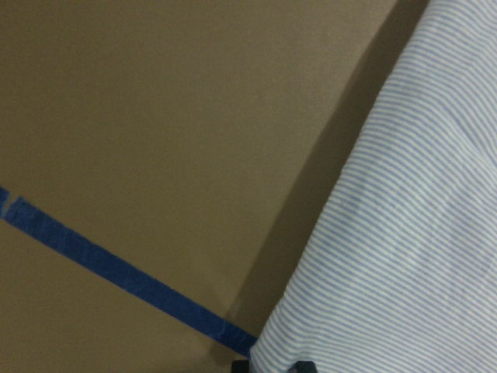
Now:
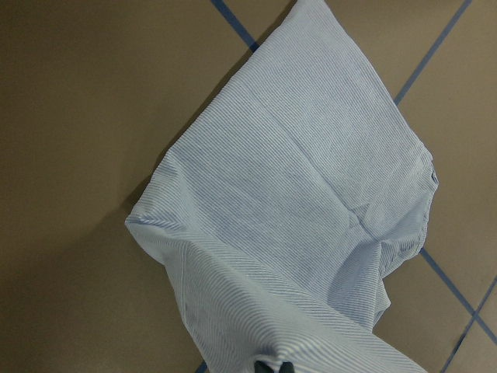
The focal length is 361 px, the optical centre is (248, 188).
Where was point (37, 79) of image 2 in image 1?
out of view
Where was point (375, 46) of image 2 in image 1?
out of view
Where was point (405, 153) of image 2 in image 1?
out of view
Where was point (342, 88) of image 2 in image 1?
out of view
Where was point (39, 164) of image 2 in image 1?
out of view
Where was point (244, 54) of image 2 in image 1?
out of view
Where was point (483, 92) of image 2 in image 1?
out of view
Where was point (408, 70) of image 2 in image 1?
out of view
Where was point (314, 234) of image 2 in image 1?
out of view
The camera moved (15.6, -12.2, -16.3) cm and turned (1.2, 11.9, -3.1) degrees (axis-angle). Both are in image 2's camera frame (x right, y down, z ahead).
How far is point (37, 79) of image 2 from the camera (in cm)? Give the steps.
In image 1: out of view, so can't triangulate
Estimated depth ≈ 29.1 cm
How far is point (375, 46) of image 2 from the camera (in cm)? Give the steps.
In image 1: out of view, so can't triangulate
Estimated depth ≈ 44.5 cm
